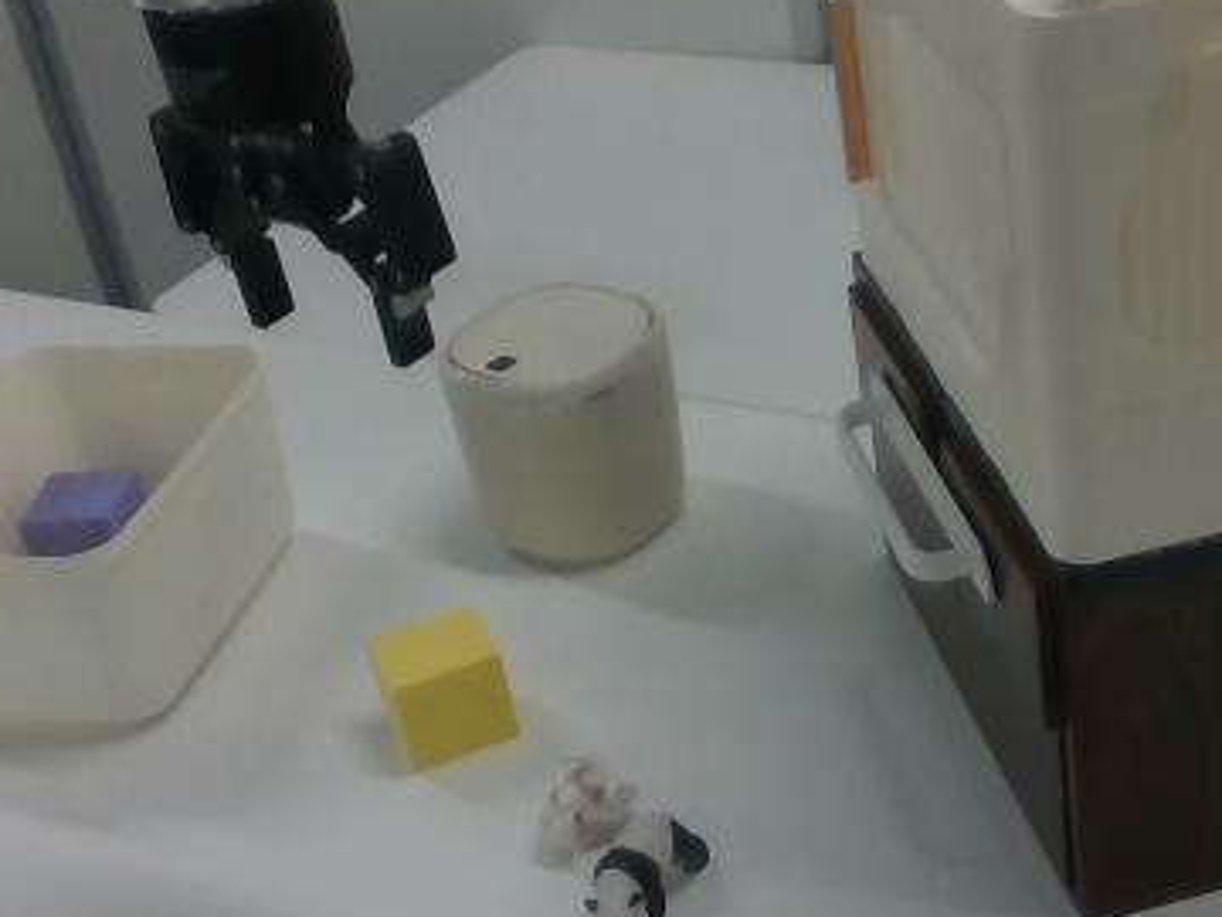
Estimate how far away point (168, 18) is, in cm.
82.5
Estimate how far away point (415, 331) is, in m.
0.878
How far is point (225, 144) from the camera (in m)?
0.874
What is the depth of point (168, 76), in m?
0.828
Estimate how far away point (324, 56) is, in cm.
83.0
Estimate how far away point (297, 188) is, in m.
0.851
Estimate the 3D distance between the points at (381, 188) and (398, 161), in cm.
1.4
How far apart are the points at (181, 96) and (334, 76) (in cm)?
6.1
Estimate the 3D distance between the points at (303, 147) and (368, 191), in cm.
3.7
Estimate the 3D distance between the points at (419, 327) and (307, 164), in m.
0.082
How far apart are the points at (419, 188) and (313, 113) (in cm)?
5.1
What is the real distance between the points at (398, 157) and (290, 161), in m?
0.053
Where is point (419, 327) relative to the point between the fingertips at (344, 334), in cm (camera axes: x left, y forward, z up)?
-4.0, -4.2, -0.1
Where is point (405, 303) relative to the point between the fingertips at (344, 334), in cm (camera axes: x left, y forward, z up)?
-3.6, -5.2, 0.8
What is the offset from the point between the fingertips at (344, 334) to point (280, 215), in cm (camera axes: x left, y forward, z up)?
1.9, -4.2, 4.7
